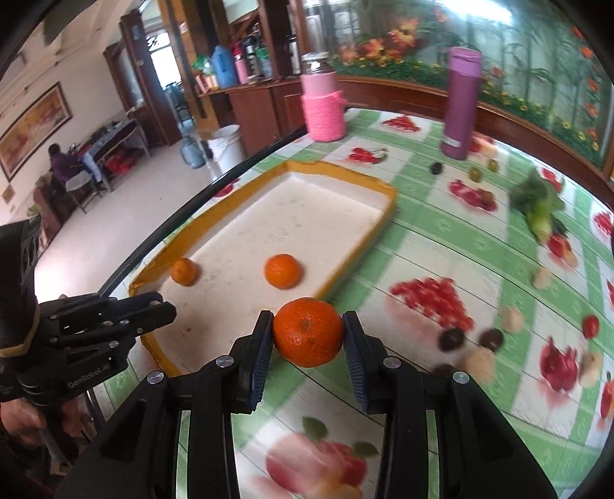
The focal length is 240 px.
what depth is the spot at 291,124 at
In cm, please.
About 135.6 cm
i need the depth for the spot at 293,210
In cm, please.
About 31.1 cm
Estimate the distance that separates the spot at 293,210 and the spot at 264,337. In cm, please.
About 23.7 cm
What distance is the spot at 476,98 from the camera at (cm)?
About 25.2 cm
